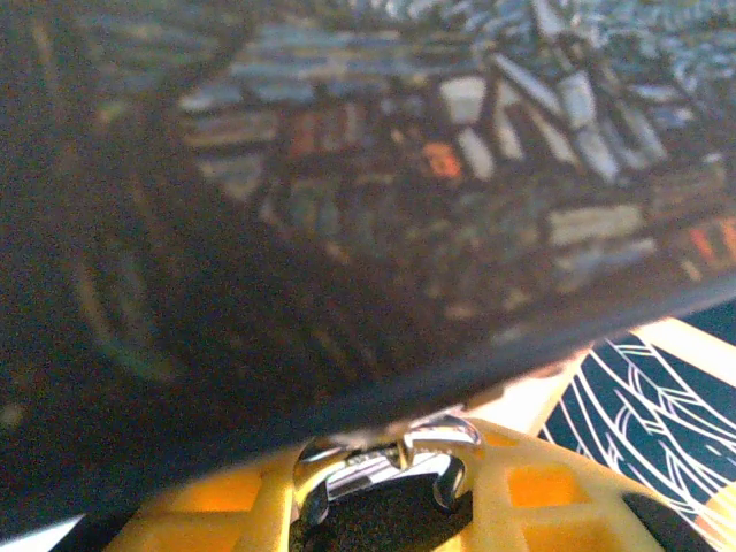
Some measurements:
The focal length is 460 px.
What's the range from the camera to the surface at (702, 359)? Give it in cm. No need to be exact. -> 55 centimetres.
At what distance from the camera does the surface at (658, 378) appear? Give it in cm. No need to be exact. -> Its depth is about 58 centimetres.
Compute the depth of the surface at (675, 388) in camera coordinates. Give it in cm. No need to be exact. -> Somewhere near 57 centimetres.
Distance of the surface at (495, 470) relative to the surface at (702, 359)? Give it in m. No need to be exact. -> Estimated: 0.62 metres.
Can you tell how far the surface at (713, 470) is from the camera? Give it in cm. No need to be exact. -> Its depth is about 54 centimetres.
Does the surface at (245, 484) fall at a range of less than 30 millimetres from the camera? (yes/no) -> No
